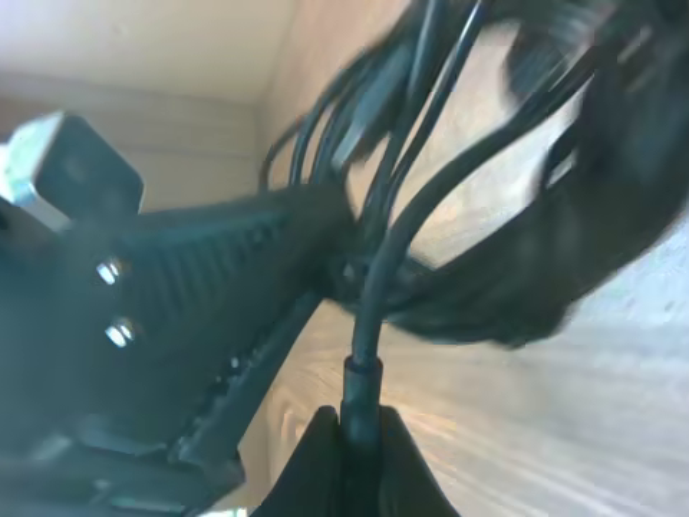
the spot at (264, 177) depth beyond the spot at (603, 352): 65.9 cm
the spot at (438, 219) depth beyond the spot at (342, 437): 25.7 cm
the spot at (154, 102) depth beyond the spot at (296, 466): 81.6 cm
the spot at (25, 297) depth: 10.5 cm
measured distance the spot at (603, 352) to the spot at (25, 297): 22.1 cm
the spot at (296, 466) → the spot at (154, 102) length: 94.4 cm
